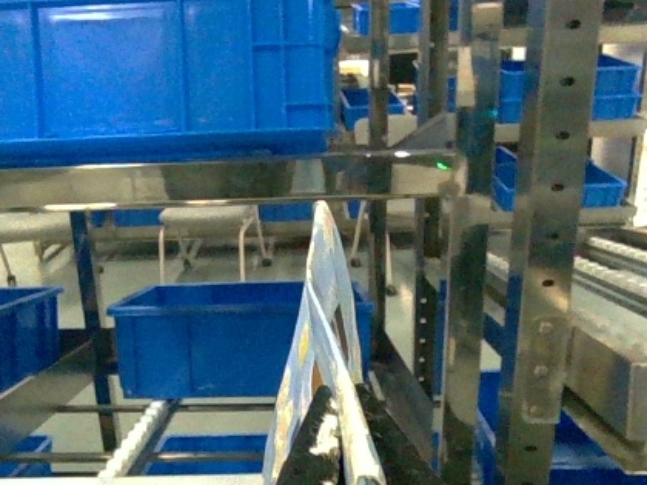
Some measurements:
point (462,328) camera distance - 63.0 centimetres
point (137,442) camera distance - 89.3 centimetres
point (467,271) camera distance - 61.4 centimetres
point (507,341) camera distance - 67.5 centimetres
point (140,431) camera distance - 93.1 centimetres
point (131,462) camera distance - 82.7 centimetres
